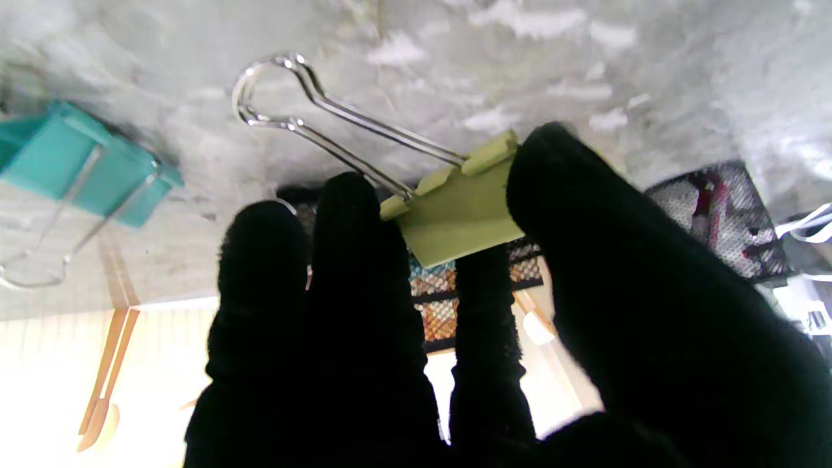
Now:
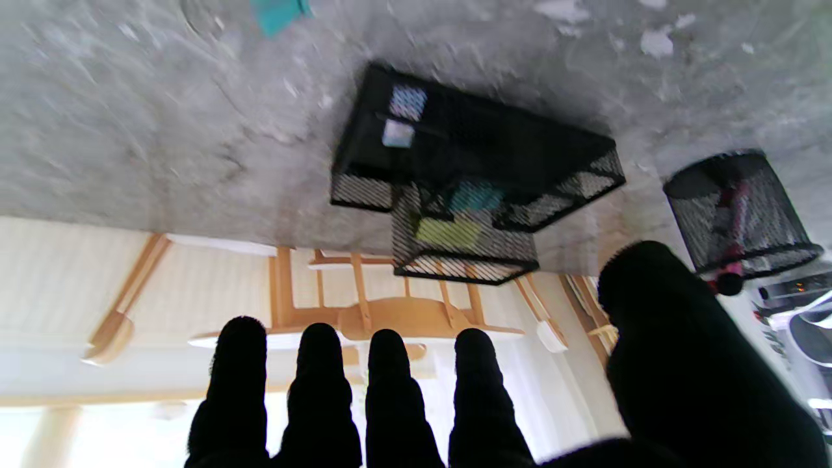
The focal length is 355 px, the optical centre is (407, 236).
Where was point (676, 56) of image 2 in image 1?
[632, 124]
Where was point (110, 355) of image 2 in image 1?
[101, 442]
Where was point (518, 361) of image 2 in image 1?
hidden
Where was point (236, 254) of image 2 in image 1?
[209, 309]
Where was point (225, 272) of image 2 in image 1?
[201, 331]
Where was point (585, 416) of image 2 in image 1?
[575, 405]
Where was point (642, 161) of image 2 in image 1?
hidden
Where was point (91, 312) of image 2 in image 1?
[75, 404]
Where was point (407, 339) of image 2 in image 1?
hidden
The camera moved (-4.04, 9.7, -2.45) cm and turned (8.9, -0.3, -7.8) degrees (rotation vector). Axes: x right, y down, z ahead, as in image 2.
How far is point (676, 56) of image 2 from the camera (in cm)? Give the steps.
In image 1: (632, 124)
Lens distortion: small
Without the rotation = (632, 124) rotated by (-8.9, 0.3, 7.8) degrees = (637, 212)
Disparity in y = 212 - 56 = 156 px
Pixels from centre = 212 - 236 = -24 px
Depth = (focal length × move down - pixels from centre × move ahead) / disparity = (355 × 9.7 - (-24) × (-2.45)) / 156 = (3443.5 - 58.8) / 156 = 3384.7 / 156 = 21.7 cm
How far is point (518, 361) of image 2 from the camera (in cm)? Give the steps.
In image 1: hidden, so can't triangulate
Depth by eye ≈ 48.1 cm
